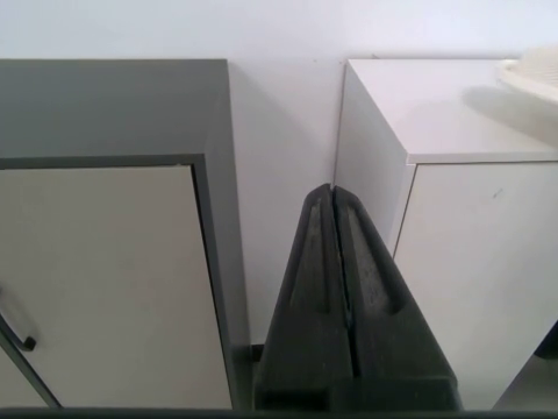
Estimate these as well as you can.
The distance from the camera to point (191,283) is 45.7 centimeters.
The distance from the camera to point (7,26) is 53.9 centimeters.
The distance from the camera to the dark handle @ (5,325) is 46.7 centimeters.
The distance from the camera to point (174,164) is 36.5 centimeters.
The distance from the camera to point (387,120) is 41.5 centimeters.
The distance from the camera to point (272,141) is 65.2 centimeters.
